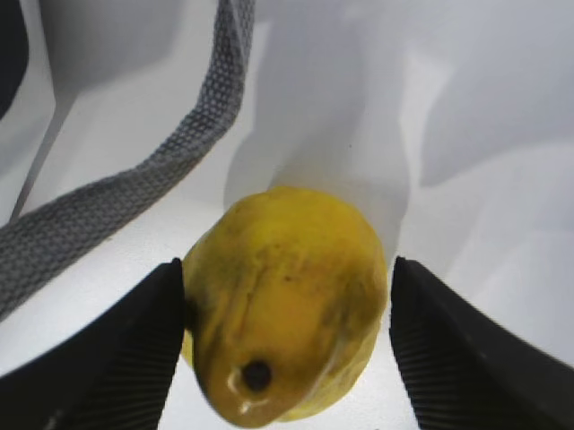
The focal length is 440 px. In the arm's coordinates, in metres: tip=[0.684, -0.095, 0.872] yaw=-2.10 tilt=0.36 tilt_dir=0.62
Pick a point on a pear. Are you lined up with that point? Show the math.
Pear: at (287, 305)
Going straight down, the gripper lands at: (284, 290)
Error right in the picture ≈ 0.005 m
Error up in the picture ≈ 0.004 m
Picture right, in the arm's axes = (cos(yaw), sin(yaw)) = (cos(-2.10), sin(-2.10)) = (-0.505, -0.863)
Picture up, in the arm's axes = (-sin(yaw), cos(yaw)) = (0.863, -0.505)
Move = error right · picture right + error up · picture up = 0.005 · (-0.505, -0.863) + 0.004 · (0.863, -0.505) = (0.001, -0.006) m
New position = tip + move = (0.684, -0.095) + (0.001, -0.006) = (0.685, -0.101) m
Length of the move = √(0.001² + (-0.006)²) = 0.006 m
Lined up (within 0.02 m)? 0.006 < 0.02, so yes
